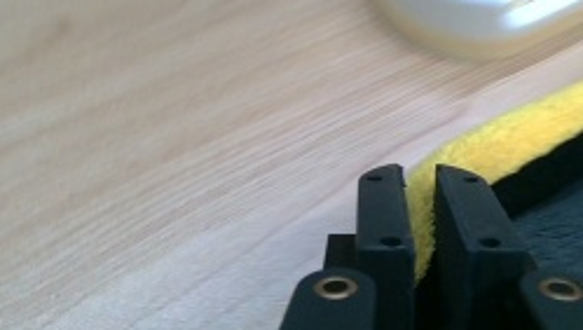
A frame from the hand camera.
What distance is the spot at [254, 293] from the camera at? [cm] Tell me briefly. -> Relative to the camera, the spot at [254, 293] sits at a depth of 12.9 centimeters.
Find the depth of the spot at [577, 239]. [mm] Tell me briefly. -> Relative to the camera, the spot at [577, 239] sits at a depth of 121 millimeters.
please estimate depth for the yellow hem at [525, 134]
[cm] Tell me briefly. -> In camera coordinates, the yellow hem at [525, 134] has a depth of 14.3 centimeters.
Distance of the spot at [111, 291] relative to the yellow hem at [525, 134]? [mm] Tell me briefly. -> The yellow hem at [525, 134] and the spot at [111, 291] sit about 121 millimeters from each other.
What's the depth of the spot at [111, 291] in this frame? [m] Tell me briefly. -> Relative to the camera, the spot at [111, 291] sits at a depth of 0.133 meters.
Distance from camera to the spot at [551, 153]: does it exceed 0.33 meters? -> No
